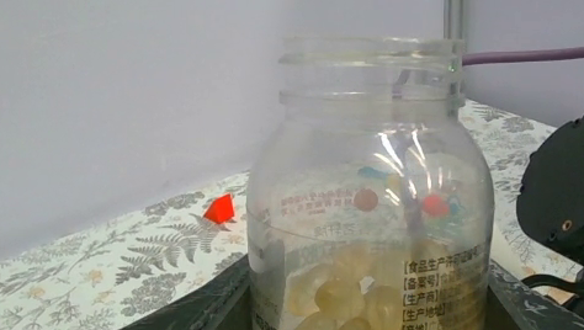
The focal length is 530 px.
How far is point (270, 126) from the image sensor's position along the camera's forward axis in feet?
2.722

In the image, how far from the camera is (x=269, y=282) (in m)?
0.100

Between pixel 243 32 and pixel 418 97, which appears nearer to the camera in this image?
pixel 418 97

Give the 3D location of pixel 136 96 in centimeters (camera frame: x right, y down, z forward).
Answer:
(-19.1, -8.5, 70.8)

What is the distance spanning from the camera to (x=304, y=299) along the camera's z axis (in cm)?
9.5

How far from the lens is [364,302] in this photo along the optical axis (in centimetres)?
9.1

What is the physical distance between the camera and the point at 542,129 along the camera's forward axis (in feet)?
2.646

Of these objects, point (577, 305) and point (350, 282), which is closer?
point (350, 282)

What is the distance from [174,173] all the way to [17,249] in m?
0.206

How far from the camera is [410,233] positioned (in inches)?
3.48

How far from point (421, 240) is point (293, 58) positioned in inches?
1.52

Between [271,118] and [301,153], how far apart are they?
73.3cm

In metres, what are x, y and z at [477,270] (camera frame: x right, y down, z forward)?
(0.035, 0.020, 0.096)

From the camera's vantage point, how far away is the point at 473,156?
0.098 meters

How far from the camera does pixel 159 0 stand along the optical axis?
2.249 ft

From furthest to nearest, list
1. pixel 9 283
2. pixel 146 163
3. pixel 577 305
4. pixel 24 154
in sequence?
pixel 146 163 → pixel 24 154 → pixel 9 283 → pixel 577 305

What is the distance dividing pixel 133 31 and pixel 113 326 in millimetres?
351

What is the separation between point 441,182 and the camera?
9.0 cm

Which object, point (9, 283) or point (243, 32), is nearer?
point (9, 283)

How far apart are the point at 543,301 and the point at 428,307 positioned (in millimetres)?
25

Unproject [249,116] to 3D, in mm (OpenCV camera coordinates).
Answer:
(-58, -71, 805)

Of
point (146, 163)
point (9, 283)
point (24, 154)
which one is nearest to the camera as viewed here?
point (9, 283)

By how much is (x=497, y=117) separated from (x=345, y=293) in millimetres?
853
